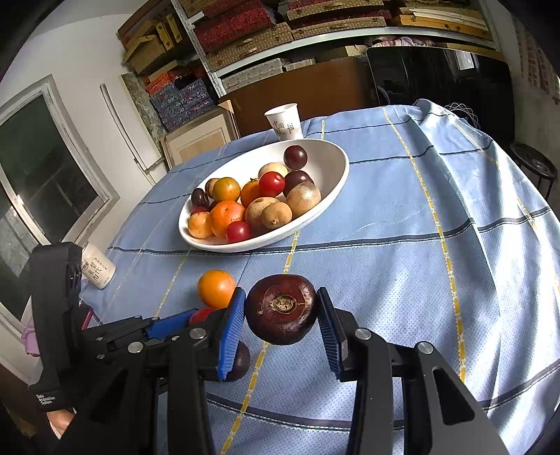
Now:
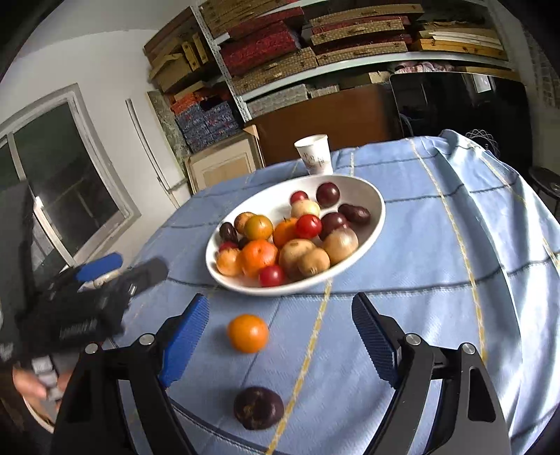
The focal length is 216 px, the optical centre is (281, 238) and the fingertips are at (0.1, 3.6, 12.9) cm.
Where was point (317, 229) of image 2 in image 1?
[280, 185]
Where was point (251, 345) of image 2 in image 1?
[219, 299]
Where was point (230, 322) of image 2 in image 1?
[199, 280]
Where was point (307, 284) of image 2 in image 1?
[271, 237]
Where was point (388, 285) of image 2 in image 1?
[354, 237]
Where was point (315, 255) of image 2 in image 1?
[277, 207]
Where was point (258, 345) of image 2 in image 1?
[226, 298]
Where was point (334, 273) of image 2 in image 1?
[297, 225]
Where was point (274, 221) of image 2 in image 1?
[244, 185]
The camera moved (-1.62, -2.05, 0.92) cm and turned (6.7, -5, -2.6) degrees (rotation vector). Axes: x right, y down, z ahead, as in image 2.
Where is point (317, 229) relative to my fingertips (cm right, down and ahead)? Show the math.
In image 1: (280, 185)
Lens distortion: small
With the camera's turn undone = (280, 185) rotated by (-6.7, 5, 2.6) degrees = (301, 211)
Parallax in y = 211 - 229 = -18 px
Pixels from centre = 211 - 238 = -27 px
Depth = (focal length · move down - pixels from centre · move ahead) / parallax = (216 · (-2.05) - (-27) · 0.92) / (-18) = (-442.8 - (-24.84)) / (-18) = -417.96 / (-18) = 23.2 cm
Right of the camera = (x - centre x) · depth / focal length = (317 - 281) · 23.2 / 216 = 3.9 cm
Down from the camera = (y - centre y) · depth / focal length = (229 - 238) · 23.2 / 216 = -1.0 cm
Offset = (right, down, depth) - fingertips = (3.9, -1.0, 23.2) - (0.1, 3.6, 12.9) = (3.8, -4.6, 10.3) cm
Between the fingers? no
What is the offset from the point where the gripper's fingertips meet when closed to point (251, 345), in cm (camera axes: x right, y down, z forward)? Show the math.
In image 1: (219, 299)
Lens distortion: too large to triangulate
Estimated depth ≈ 17.3 cm
Right of the camera ≈ -2.7 cm
Down from the camera ≈ 9.5 cm
Offset = (right, down, depth) - fingertips = (-2.7, 9.5, 17.3) - (0.1, 3.6, 12.9) = (-2.8, 5.9, 4.4) cm
Between the fingers? no
